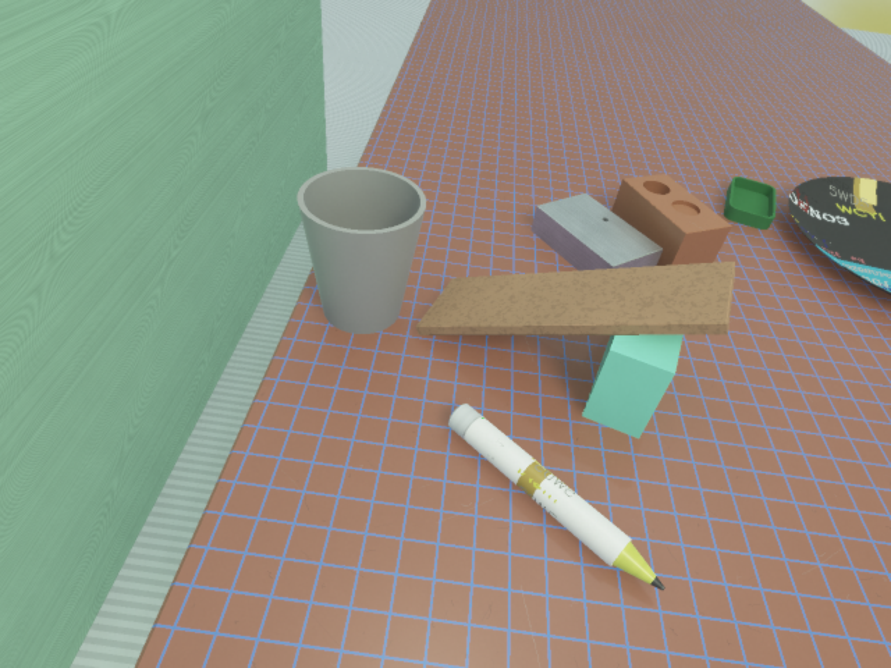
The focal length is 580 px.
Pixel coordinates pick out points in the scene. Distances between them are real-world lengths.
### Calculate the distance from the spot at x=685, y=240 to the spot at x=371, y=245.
Roughly 22.4 centimeters.

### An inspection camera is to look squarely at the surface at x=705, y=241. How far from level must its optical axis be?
Roughly 0°.

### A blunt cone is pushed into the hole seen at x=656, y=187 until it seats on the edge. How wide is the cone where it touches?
Roughly 2.0 centimeters.

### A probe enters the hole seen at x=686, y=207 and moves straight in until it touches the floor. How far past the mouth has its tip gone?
Roughly 0.3 centimeters.

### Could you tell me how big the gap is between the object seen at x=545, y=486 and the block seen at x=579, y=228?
Roughly 14.9 centimeters.

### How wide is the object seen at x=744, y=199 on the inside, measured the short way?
Roughly 3.3 centimeters.

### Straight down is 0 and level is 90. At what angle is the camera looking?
Roughly 47°.

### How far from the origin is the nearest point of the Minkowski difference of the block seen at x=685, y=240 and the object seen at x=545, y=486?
Roughly 19.9 centimeters.

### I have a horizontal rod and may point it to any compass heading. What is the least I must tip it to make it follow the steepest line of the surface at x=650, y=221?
Roughly 90°.

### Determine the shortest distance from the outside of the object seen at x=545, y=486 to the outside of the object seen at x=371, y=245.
Roughly 7.4 centimeters.

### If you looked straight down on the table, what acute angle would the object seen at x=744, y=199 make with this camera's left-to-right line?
Roughly 66°.

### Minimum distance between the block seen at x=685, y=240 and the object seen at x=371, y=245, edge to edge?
Roughly 18.4 centimeters.

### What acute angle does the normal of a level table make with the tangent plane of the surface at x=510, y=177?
Roughly 90°.

